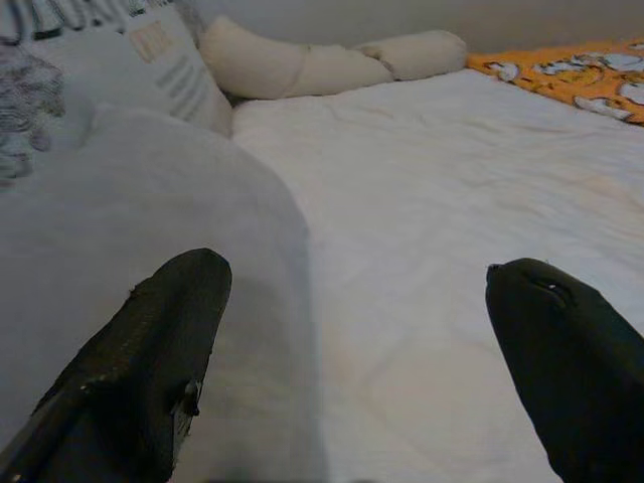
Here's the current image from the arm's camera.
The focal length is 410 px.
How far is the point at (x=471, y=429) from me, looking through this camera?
Approx. 31.3 cm
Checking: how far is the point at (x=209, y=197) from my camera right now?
Approx. 31.3 cm
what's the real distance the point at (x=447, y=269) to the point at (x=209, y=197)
Approx. 28.2 cm
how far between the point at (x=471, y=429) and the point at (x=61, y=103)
Approx. 47.9 cm
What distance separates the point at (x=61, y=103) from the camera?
Approx. 41.1 cm
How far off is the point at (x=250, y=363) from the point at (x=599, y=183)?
Approx. 59.5 cm
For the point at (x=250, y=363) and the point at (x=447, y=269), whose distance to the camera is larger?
The point at (x=447, y=269)
